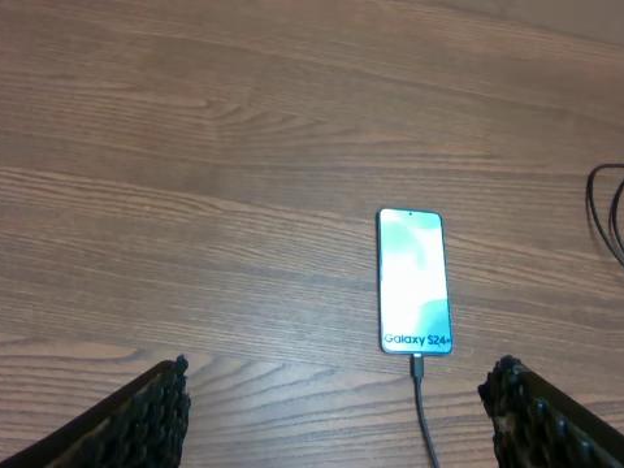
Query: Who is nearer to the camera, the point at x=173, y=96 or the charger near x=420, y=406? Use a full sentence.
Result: Between the point at x=173, y=96 and the charger near x=420, y=406, the one more in the foreground is the charger near x=420, y=406.
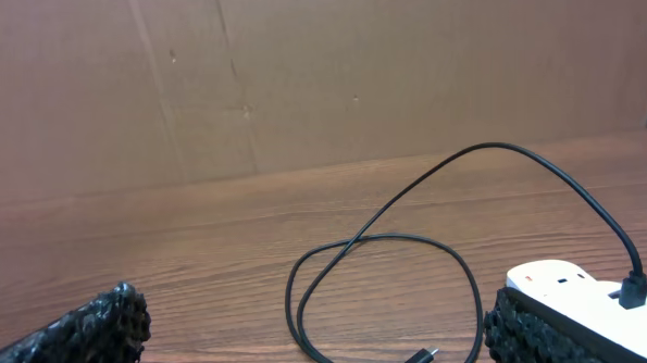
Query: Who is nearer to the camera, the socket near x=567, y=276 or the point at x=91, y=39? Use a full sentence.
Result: Between the socket near x=567, y=276 and the point at x=91, y=39, the one more in the foreground is the socket near x=567, y=276.
